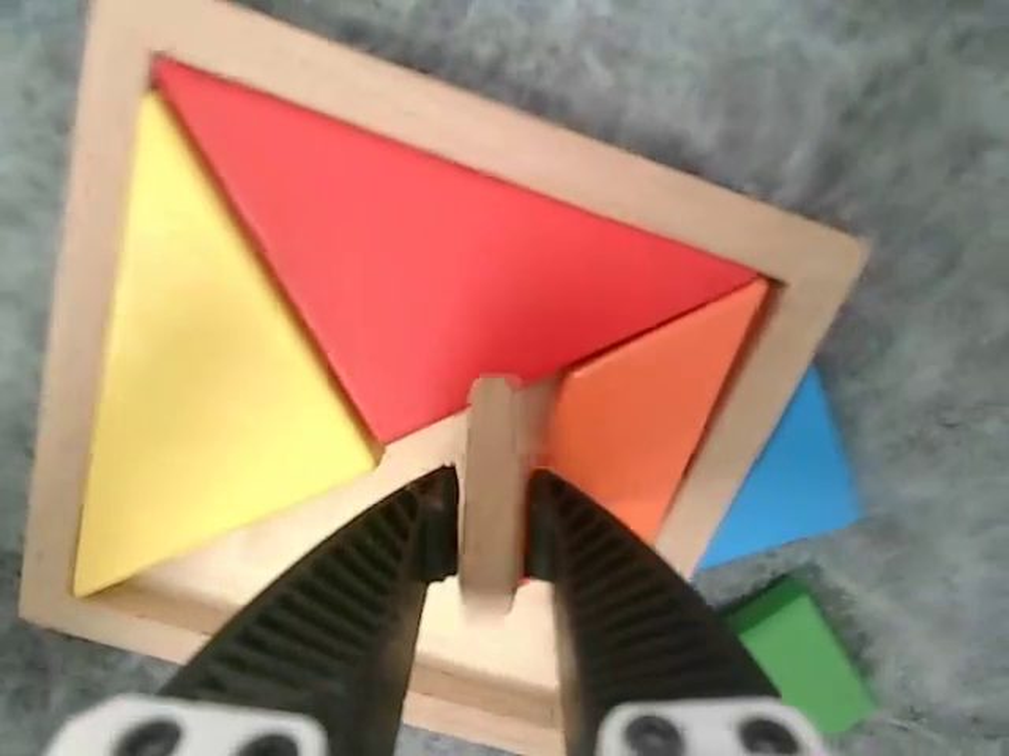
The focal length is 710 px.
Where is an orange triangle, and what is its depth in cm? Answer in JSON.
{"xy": [640, 410], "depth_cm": 12.2}
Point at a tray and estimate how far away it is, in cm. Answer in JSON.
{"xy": [472, 118], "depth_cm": 10.7}
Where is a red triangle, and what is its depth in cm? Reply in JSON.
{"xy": [440, 251], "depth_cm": 11.4}
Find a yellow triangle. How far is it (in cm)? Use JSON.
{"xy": [191, 361], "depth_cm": 12.3}
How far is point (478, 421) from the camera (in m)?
0.11
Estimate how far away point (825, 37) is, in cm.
10.9
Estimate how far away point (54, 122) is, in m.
0.12
